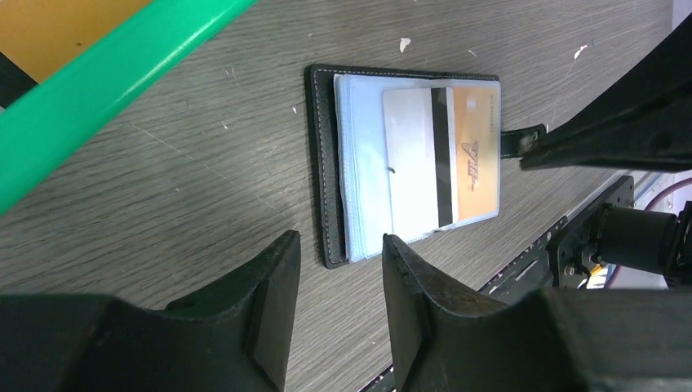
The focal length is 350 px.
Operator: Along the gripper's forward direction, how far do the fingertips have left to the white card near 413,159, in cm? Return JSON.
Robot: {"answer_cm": 6.6}
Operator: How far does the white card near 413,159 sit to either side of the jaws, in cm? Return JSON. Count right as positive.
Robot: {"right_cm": 4.1}
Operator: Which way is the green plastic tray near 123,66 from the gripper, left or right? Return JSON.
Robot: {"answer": "left"}
